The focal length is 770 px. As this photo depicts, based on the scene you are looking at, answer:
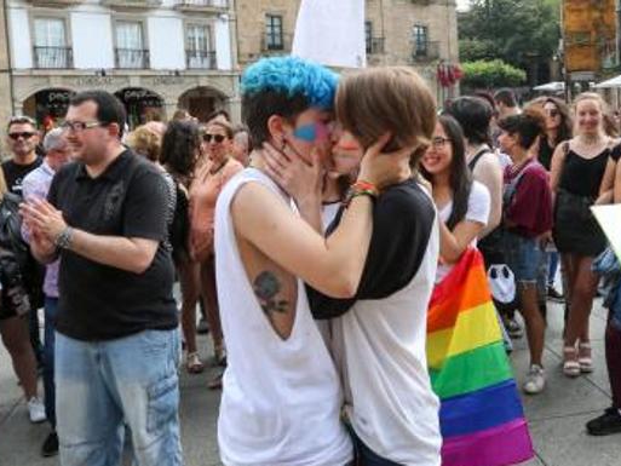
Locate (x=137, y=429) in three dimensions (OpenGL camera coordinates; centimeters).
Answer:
(-67, -76, -298)

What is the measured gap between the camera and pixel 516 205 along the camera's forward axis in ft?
16.3

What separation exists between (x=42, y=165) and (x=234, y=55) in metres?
33.0

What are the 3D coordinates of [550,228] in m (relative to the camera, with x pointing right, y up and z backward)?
(1.58, 0.03, -5.02)

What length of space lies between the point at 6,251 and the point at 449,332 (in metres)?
2.74

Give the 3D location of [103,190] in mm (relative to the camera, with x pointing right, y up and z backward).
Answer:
(-817, 167, -3042)

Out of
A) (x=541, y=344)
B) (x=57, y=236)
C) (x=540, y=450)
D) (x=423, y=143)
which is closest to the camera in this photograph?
(x=423, y=143)

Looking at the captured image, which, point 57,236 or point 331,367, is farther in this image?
point 57,236

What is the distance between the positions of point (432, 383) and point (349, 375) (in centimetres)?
111

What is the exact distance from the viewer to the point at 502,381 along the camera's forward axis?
3.02 meters

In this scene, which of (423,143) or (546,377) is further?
(546,377)

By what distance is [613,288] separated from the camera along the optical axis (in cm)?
415

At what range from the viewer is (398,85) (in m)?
1.80

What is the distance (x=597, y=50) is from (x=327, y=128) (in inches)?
302

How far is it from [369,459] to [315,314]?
0.42 meters

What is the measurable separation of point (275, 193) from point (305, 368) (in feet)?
1.43

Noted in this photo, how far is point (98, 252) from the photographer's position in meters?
2.80

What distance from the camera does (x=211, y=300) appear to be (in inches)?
230

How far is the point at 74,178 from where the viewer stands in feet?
10.4

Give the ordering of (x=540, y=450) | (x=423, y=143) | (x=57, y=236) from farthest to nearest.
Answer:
(x=540, y=450) → (x=57, y=236) → (x=423, y=143)

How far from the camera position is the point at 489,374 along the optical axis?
9.84 ft

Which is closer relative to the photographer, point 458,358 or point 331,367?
point 331,367

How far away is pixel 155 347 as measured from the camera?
3.05 m
